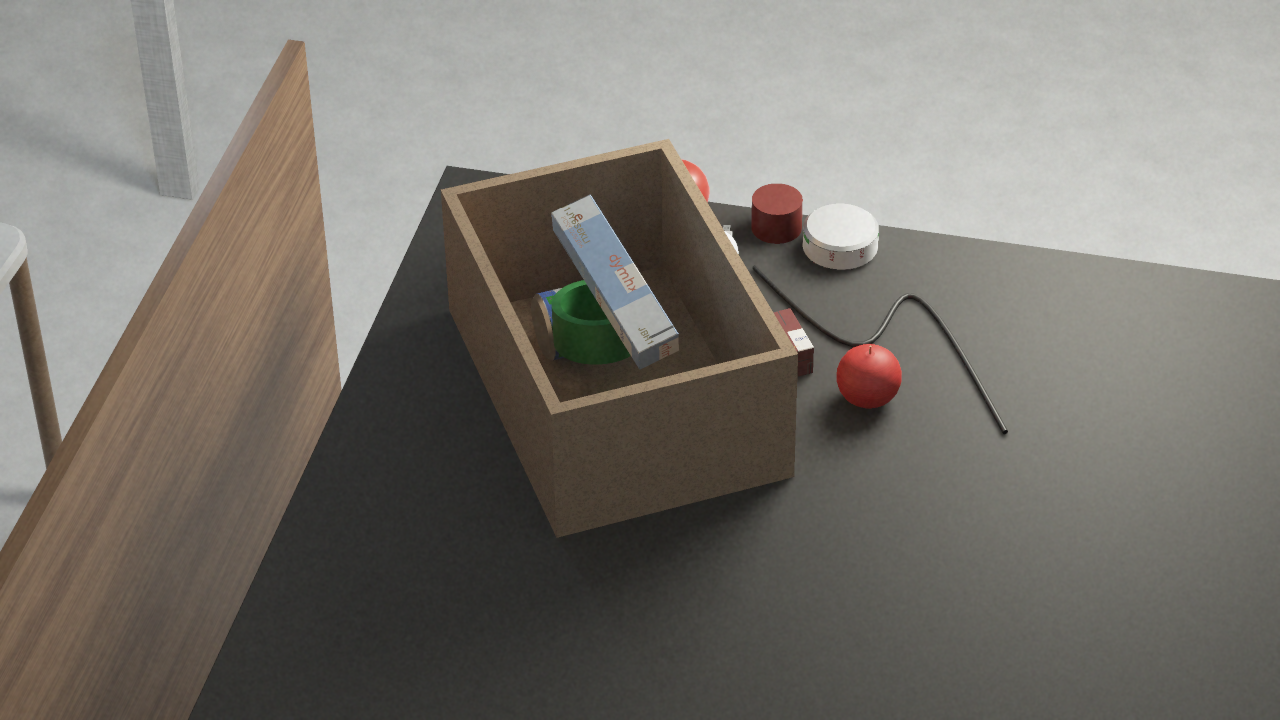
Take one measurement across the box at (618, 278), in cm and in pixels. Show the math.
Physical span ≈ 5.2 cm
Opposite edges: (594, 294), (636, 268)
Span in pixels = sqrt((636 - 594)^2 + (294 - 268)^2) = 49 px
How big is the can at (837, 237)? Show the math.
Physical span ≈ 8.3 cm
Opposite edges: (803, 237), (877, 237)
Span in pixels = 877 - 803 = 74 px
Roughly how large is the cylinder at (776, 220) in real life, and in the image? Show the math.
Physical span ≈ 7.0 cm
Opposite edges: (775, 243), (778, 183)
Span in pixels = sqrt((778 - 775)^2 + (243 - 183)^2) = 60 px
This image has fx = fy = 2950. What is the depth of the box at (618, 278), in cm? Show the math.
Distance from the camera = focal length * physical span / span in pixels = 2950 * 5.2 / 49 = 313.1 cm
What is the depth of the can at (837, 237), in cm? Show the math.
Distance from the camera = focal length * physical span / span in pixels = 2950 * 8.3 / 74 = 330.9 cm
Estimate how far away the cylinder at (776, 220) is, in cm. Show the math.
Distance from the camera = focal length * physical span / span in pixels = 2950 * 7.0 / 60 = 344.2 cm
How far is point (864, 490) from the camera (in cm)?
304.6
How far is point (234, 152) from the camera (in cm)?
325.3
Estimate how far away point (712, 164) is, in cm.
457.5
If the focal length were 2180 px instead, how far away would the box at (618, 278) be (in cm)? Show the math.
Distance from the camera = focal length * physical span / span in pixels = 2180 * 5.2 / 49 = 231.3 cm
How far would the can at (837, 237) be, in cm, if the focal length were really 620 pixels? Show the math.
Distance from the camera = focal length * physical span / span in pixels = 620 * 8.3 / 74 = 69.5 cm
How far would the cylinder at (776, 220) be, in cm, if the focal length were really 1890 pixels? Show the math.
Distance from the camera = focal length * physical span / span in pixels = 1890 * 7.0 / 60 = 220.5 cm
